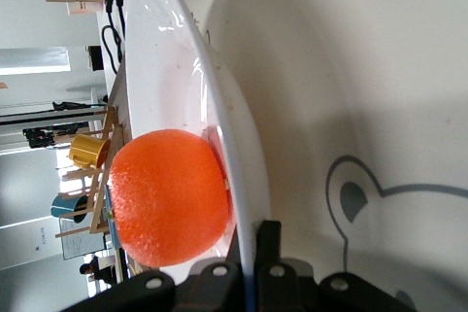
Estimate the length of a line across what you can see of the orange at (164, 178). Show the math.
Real span ≈ 6.8 cm
Opposite edges: (155, 131), (181, 261)
Span in pixels = √((181 − 155)² + (261 − 131)²) = 133 px
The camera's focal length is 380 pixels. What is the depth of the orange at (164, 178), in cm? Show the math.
Depth = focal length × real span / span in pixels = 380 × 6.8 / 133 = 19.4 cm
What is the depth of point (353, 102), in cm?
13.6
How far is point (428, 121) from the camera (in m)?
0.11
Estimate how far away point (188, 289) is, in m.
0.11
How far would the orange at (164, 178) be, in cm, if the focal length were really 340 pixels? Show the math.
Depth = focal length × real span / span in pixels = 340 × 6.8 / 133 = 17.4 cm
